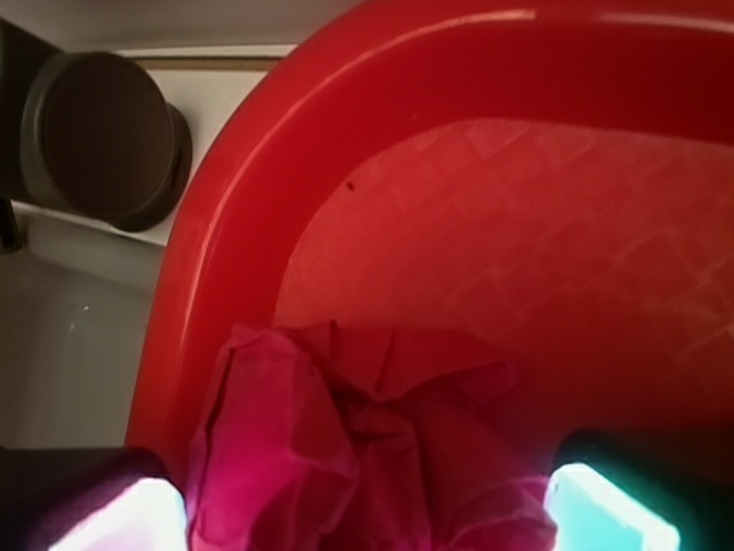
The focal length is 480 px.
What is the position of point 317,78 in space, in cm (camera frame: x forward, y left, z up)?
(8.5, 0.9, 3.5)

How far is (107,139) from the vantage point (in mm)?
98

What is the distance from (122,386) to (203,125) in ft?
0.248

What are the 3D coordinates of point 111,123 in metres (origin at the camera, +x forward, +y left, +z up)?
(0.098, 0.054, 0.032)

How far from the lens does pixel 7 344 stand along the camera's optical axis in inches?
5.87

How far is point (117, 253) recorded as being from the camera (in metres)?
0.129

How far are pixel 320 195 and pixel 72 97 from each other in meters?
0.051

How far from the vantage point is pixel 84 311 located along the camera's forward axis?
135 mm

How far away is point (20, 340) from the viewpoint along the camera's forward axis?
0.482ft

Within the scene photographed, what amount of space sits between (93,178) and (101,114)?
0.52 inches

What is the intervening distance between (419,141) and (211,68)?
6.9 cm

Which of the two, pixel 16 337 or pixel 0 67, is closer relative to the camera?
pixel 0 67

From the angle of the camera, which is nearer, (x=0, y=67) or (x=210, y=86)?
(x=0, y=67)

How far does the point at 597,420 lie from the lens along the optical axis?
0.077m

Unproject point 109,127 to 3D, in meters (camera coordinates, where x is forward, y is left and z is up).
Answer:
(0.098, 0.054, 0.031)

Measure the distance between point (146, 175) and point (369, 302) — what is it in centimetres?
6.2

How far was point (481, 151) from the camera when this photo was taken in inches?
3.49

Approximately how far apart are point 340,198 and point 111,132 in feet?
0.168

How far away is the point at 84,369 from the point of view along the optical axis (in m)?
0.135

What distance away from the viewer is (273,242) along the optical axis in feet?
0.317

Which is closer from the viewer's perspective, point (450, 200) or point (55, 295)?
point (450, 200)
